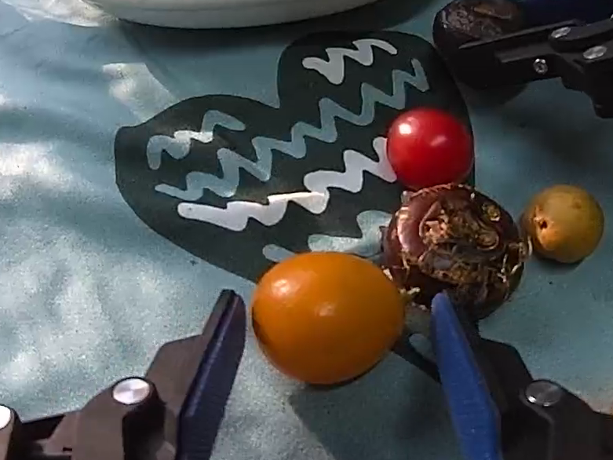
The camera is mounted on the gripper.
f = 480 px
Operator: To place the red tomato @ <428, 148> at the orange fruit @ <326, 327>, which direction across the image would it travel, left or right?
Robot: left
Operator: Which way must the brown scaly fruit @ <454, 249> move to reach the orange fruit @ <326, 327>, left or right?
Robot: left
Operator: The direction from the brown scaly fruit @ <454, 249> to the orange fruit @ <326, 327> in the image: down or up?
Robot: down
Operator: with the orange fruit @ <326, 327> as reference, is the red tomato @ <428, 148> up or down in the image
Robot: up
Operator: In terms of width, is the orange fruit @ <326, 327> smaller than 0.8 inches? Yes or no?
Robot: no
